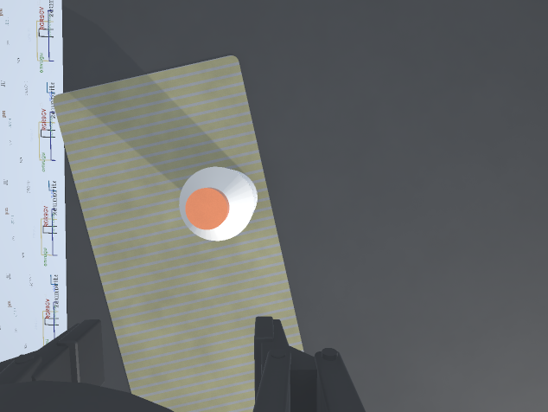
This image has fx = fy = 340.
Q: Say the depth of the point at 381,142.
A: ~39.3 cm
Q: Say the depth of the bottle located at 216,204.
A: ~24.1 cm
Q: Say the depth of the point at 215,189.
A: ~24.1 cm
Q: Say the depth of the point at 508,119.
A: ~39.3 cm
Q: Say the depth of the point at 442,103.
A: ~39.0 cm
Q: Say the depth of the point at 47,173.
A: ~125.7 cm
